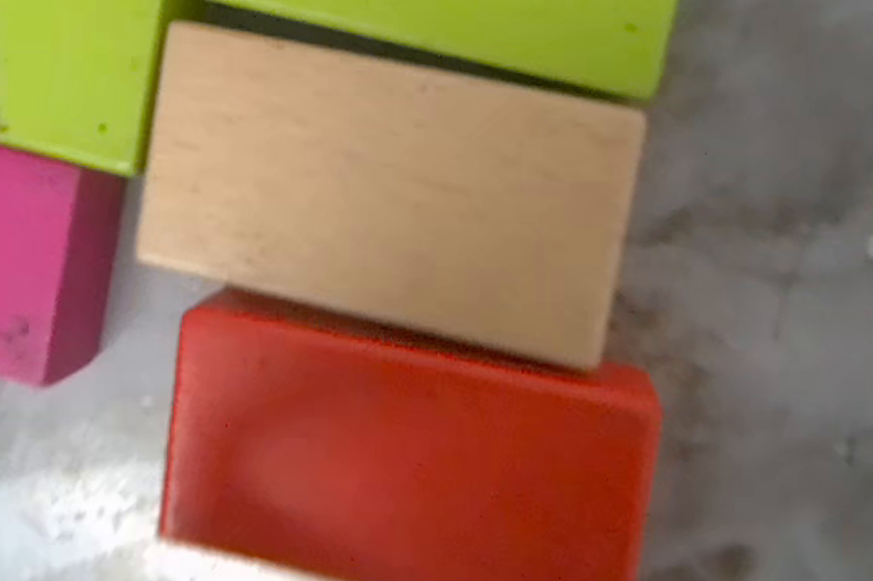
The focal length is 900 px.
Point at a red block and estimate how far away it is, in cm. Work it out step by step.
Location: (380, 457)
Endpoints: (173, 420), (644, 510)
Span in the image = sqrt((644 - 173)^2 + (510 - 420)^2) = 480 px
Real span ≈ 5.3 cm
Depth = focal length * real span / span in the image = 900 * 5.3 / 480 = 9.9 cm
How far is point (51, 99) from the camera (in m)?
0.12
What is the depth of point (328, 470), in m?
0.10
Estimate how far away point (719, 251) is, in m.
0.12
